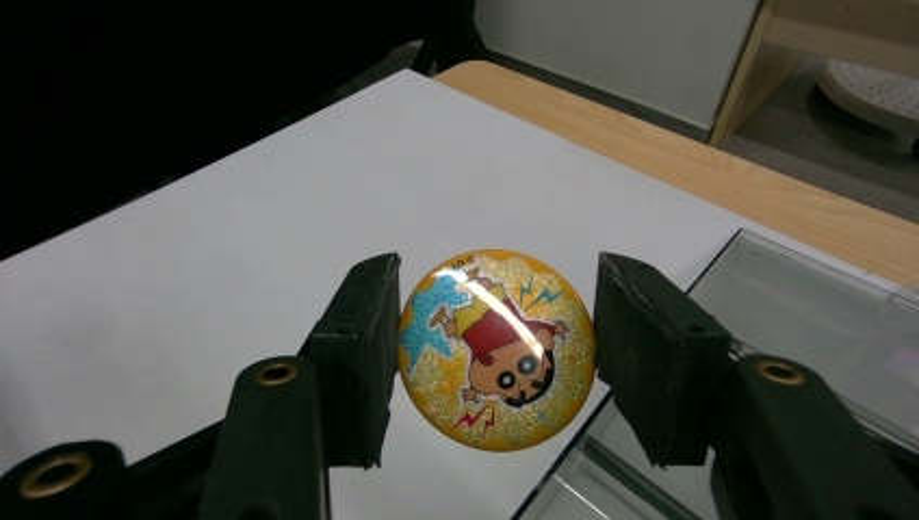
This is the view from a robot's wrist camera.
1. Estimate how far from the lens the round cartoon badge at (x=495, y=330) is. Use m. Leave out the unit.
0.088
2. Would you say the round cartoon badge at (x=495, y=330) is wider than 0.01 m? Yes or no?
Yes
